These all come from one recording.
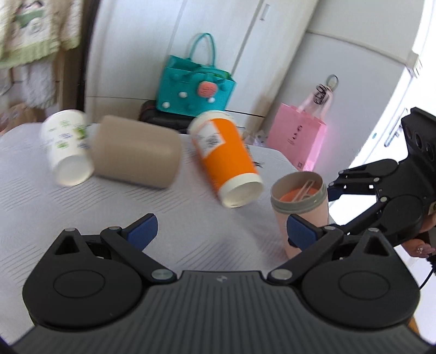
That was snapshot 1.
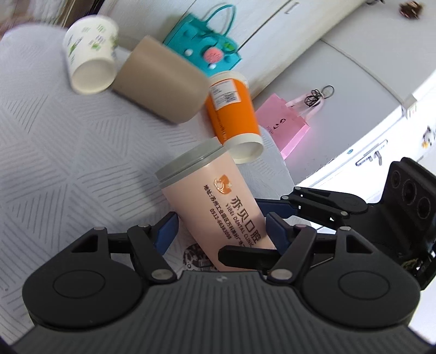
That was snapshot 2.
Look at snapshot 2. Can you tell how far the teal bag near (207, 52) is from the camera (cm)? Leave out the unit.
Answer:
66.7
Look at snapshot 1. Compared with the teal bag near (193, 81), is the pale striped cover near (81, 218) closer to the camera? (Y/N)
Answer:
Y
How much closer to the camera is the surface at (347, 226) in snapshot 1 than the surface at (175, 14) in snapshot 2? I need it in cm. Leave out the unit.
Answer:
51.3
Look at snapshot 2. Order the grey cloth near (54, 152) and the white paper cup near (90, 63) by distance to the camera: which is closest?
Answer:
grey cloth
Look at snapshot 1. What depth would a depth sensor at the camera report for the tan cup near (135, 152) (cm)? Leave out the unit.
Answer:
20.7
